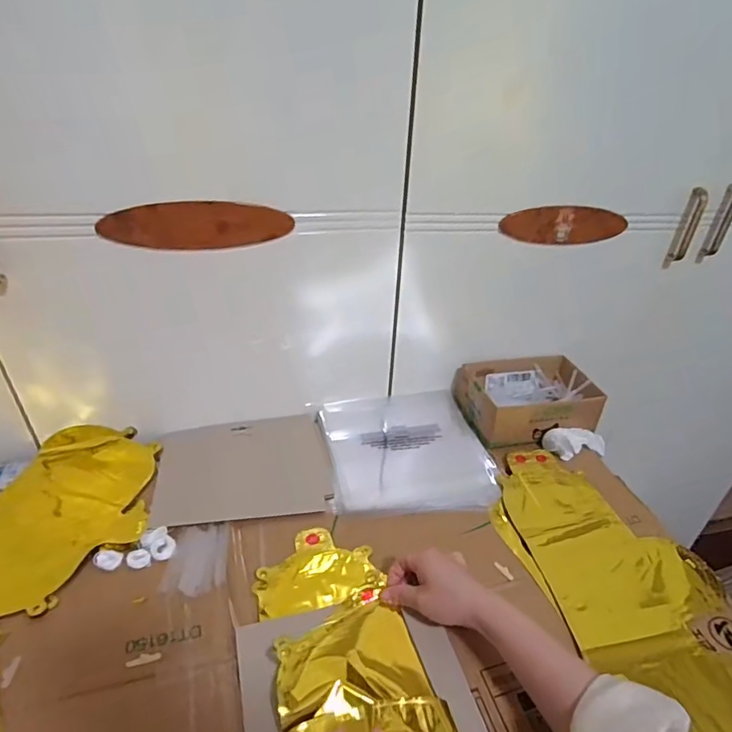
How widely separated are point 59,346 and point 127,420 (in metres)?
0.122

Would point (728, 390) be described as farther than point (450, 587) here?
Yes

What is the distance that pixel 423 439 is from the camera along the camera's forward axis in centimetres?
74.0

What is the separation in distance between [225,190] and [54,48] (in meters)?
0.213

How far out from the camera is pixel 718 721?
413 millimetres

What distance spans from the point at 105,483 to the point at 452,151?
1.868 ft

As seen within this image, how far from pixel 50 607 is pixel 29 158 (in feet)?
1.638

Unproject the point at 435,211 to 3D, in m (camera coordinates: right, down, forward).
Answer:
(0.092, -0.184, 0.668)

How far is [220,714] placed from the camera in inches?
16.30

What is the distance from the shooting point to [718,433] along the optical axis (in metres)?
1.246

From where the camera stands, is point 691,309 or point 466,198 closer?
point 466,198

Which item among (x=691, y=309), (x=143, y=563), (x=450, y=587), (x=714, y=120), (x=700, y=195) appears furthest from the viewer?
(x=691, y=309)

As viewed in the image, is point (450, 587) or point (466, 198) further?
point (466, 198)

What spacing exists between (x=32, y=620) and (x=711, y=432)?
143.7 centimetres

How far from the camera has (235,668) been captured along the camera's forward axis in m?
0.445

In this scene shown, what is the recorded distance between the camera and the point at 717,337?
3.741 ft

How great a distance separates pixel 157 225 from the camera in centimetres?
59.1

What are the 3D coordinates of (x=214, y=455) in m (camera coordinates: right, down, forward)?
(-0.186, 0.119, 0.668)

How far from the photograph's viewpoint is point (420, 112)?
60.7 centimetres

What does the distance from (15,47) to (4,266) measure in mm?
247

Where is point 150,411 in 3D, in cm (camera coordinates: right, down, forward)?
(-27.6, 6.8, 71.3)

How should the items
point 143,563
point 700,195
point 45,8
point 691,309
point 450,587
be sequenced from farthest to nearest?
point 691,309 → point 700,195 → point 45,8 → point 143,563 → point 450,587

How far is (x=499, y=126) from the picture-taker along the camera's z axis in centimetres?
62.5
